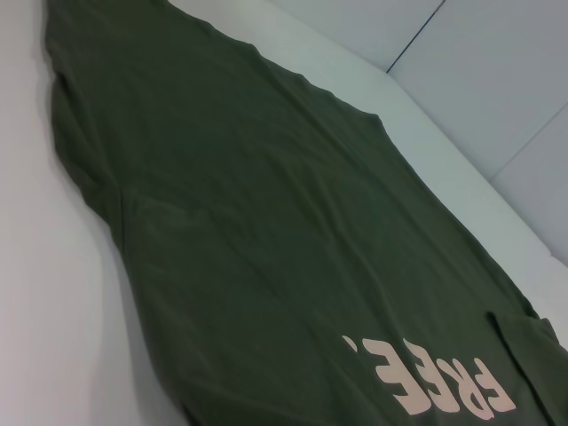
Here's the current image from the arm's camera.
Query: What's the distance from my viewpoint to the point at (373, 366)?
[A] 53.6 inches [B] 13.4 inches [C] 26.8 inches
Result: [B] 13.4 inches
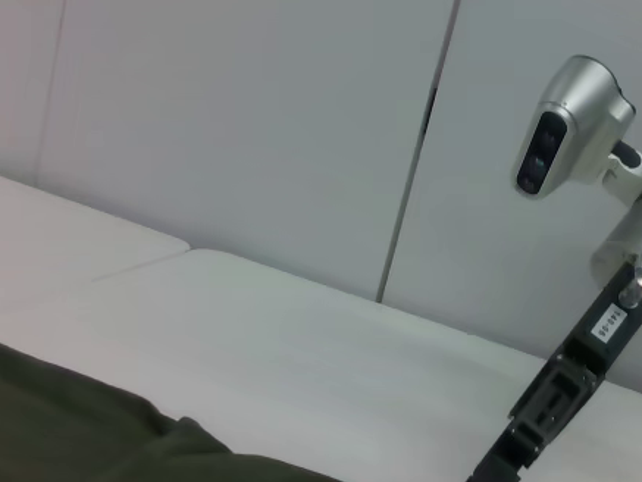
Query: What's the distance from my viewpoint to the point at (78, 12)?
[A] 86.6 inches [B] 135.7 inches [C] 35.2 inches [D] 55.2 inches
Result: [C] 35.2 inches
